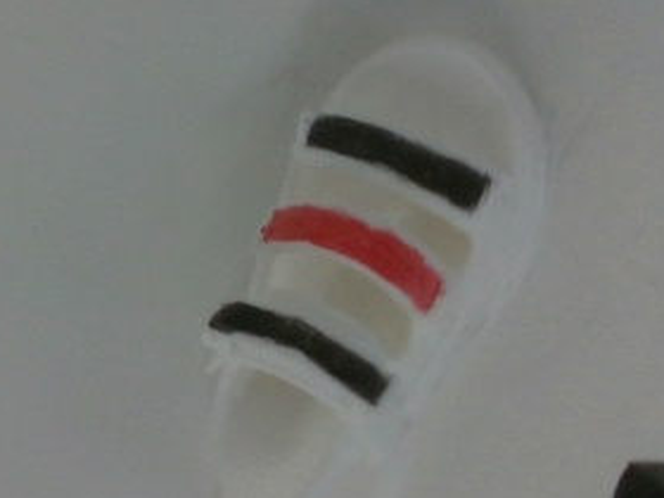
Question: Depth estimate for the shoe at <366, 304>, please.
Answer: around 227 mm

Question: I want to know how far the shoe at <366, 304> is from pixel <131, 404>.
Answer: around 88 mm

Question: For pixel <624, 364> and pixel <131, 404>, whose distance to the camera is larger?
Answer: pixel <131, 404>

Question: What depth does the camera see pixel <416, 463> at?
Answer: around 260 mm

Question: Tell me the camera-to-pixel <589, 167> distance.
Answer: around 244 mm

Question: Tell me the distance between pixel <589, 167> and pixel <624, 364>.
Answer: around 44 mm

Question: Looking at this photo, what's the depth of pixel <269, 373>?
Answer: around 244 mm

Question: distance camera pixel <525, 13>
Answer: around 246 mm

